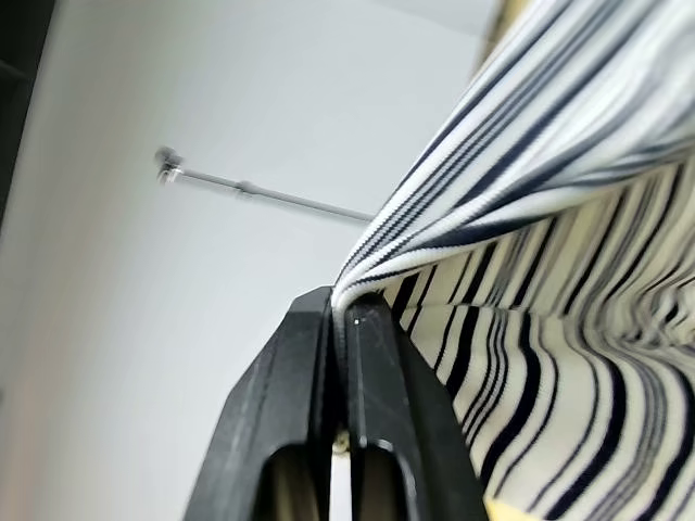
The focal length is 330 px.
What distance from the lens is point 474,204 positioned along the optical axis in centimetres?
7.3

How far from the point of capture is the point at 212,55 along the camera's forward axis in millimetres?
933

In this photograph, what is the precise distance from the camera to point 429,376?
2.42 inches

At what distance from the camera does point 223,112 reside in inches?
37.29

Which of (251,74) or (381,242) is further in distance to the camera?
(251,74)

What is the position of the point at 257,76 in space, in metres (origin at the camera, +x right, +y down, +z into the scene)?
(-0.265, -0.578, 0.942)

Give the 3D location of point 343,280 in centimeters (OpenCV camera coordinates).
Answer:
(-0.2, 0.0, 7.6)

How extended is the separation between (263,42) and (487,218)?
1119 millimetres

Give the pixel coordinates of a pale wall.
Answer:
(164,325)

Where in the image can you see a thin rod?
(261, 193)

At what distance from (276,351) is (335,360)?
0.01 m

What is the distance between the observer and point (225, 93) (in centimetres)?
94.3

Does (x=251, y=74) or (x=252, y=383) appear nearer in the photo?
(x=252, y=383)

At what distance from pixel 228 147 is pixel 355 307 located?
1028 millimetres

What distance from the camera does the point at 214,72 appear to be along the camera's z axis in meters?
0.94

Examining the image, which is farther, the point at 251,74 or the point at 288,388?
the point at 251,74

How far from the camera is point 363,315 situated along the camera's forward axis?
7.2 cm

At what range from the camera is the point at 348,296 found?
74 millimetres
